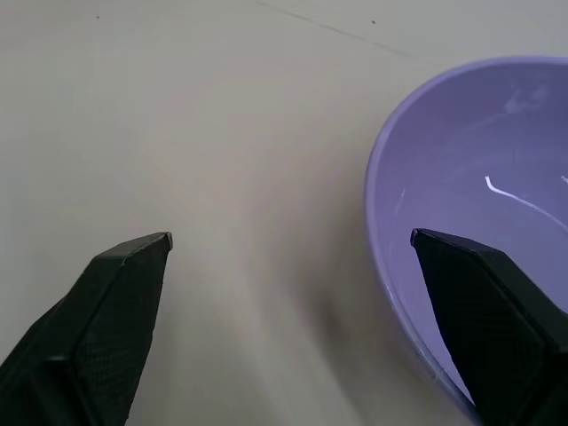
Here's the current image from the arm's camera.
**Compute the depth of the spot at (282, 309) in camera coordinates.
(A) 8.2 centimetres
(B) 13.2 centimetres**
(B)

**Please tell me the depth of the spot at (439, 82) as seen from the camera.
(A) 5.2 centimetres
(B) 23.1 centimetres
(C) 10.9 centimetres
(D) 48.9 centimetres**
(C)

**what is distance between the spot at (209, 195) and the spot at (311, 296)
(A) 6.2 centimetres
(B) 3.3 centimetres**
(A)

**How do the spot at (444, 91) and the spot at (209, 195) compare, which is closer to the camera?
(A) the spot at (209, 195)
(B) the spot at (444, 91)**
(B)

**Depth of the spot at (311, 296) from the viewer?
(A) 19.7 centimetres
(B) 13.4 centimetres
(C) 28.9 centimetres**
(B)

